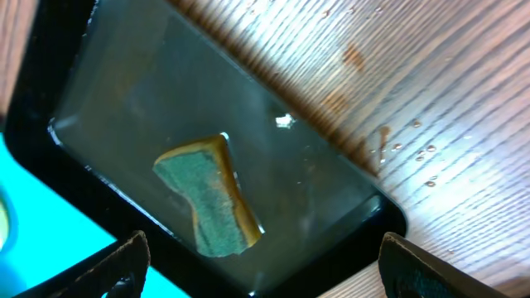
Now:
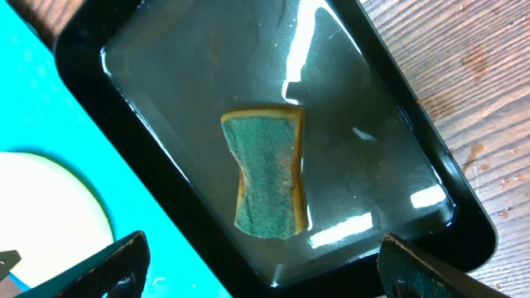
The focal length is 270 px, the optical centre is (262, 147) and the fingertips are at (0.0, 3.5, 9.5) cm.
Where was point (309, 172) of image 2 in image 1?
[249, 187]
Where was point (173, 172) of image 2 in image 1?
[139, 217]
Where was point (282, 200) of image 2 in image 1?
[228, 219]
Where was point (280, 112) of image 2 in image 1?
[199, 145]
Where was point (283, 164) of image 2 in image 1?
[218, 188]
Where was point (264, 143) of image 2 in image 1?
[192, 175]
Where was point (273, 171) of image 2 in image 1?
[210, 197]
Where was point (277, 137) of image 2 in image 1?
[201, 168]
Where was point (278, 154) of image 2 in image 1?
[209, 181]
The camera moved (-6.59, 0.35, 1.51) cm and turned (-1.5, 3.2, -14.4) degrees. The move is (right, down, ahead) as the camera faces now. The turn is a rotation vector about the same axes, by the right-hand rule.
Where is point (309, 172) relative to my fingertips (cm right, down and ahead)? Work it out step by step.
Match in image 1: (249, 187)
Lens distortion: small
Without the rotation = (249, 187) rotated by (1.5, -3.2, 14.4) degrees = (225, 174)
Parallax in x = 225 - 309 = -84 px
Pixels from centre = 225 - 262 = -37 px
Depth = (focal length · move right - pixels from centre · move ahead) / parallax = (270 · (-6.59) - (-37) · 1.51) / (-84) = (-1779.3 - (-55.87)) / (-84) = -1723.43 / (-84) = 20.5 cm
Right of the camera = (x - centre x) · depth / focal length = (309 - 262) · 20.5 / 270 = 3.6 cm
Down from the camera = (y - centre y) · depth / focal length = (172 - 147) · 20.5 / 270 = 1.9 cm
From the fingertips = (right, down, depth) - fingertips = (3.6, 1.9, 20.5) - (0.0, 3.5, 9.5) = (3.6, -1.6, 11.0) cm
Between the fingers? no
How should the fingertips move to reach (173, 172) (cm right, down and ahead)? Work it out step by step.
Match in image 1: (139, 217)
Lens distortion: small
Without the rotation = (139, 217) rotated by (1.5, -3.2, 14.4) degrees = (108, 176)
Parallax in x = 108 - 173 = -65 px
Pixels from centre = 108 - 262 = -154 px
Depth = (focal length · move right - pixels from centre · move ahead) / parallax = (270 · (-6.59) - (-154) · 1.51) / (-65) = (-1779.3 - (-232.54)) / (-65) = -1546.76 / (-65) = 23.8 cm
Right of the camera = (x - centre x) · depth / focal length = (173 - 262) · 23.8 / 270 = -7.8 cm
Down from the camera = (y - centre y) · depth / focal length = (172 - 147) · 23.8 / 270 = 2.2 cm
From the fingertips = (right, down, depth) - fingertips = (-7.8, 2.2, 23.8) - (0.0, 3.5, 9.5) = (-7.8, -1.3, 14.3) cm
Between the fingers? no
